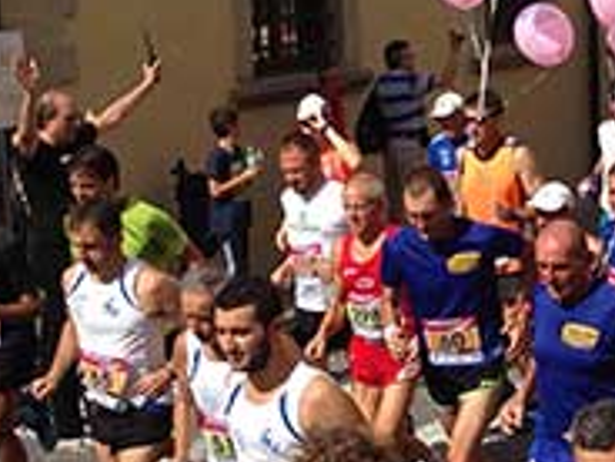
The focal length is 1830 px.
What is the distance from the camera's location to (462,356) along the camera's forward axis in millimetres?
7360

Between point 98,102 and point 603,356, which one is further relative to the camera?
point 98,102

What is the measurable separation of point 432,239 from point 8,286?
220cm

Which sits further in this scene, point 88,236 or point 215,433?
point 88,236

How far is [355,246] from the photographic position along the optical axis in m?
8.01

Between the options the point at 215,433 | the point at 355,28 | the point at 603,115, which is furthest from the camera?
the point at 603,115

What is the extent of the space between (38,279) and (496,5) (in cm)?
686

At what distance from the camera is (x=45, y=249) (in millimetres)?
10583

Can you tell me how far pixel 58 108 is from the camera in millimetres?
10461

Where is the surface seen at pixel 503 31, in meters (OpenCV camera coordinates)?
(1.81, -1.85, 16.98)

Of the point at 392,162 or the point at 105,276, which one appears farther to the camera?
the point at 392,162

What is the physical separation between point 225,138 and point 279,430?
285 inches

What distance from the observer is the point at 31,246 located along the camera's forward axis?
10.6 metres

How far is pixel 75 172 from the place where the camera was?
8.27m

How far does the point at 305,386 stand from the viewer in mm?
5379

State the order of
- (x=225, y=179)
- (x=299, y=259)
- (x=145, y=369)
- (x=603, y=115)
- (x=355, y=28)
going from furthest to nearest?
(x=603, y=115), (x=355, y=28), (x=225, y=179), (x=299, y=259), (x=145, y=369)

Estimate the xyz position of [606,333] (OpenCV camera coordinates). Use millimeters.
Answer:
(1062, 363, 6459)

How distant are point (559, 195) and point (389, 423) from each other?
1167 mm

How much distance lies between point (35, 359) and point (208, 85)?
5.04m

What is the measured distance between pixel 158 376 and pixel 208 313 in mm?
1257

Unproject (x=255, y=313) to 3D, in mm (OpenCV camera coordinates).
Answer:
(-146, 236, 5338)

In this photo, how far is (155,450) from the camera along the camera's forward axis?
7.03m

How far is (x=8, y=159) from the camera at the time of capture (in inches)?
462
